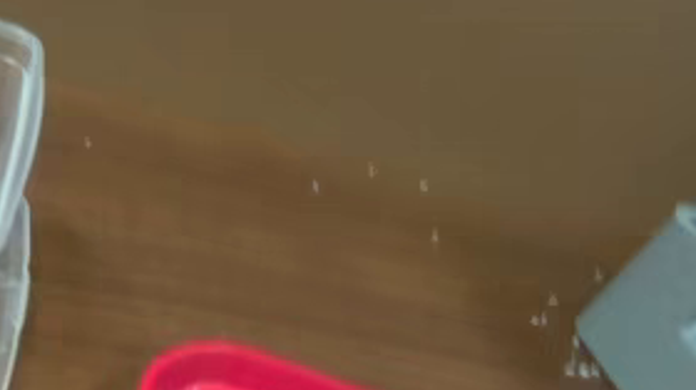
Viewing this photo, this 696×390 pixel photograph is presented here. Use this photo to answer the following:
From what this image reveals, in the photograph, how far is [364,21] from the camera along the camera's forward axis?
1.998ft

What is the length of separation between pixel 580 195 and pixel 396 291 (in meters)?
0.273

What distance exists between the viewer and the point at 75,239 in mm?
431

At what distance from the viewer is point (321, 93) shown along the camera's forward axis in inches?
24.88

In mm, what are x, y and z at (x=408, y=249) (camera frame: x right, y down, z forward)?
(40, 38, 585)

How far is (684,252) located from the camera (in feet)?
1.742

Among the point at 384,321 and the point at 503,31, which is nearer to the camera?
the point at 384,321

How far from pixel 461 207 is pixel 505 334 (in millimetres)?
158

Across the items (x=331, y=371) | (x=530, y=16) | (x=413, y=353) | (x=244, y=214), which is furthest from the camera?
(x=530, y=16)

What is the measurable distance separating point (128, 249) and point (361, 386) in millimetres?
148

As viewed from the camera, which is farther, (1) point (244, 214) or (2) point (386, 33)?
(2) point (386, 33)

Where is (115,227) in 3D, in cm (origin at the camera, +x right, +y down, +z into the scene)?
(-13.5, 1.9, 45.7)

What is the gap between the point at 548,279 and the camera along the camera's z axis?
0.638 metres

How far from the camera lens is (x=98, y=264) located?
1.382 feet

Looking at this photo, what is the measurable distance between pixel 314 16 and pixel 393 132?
12.1 cm

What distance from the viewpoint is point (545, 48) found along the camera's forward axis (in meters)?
0.658

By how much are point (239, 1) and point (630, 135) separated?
0.347 metres

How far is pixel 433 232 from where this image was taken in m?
0.623

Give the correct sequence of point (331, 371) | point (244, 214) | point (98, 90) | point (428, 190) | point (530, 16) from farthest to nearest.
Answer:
point (428, 190) > point (530, 16) > point (98, 90) > point (244, 214) > point (331, 371)

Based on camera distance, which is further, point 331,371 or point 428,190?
point 428,190

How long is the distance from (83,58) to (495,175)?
0.353 m

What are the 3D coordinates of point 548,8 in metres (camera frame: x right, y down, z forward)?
(0.144, -0.138, 0.640)

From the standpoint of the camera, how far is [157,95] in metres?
0.600
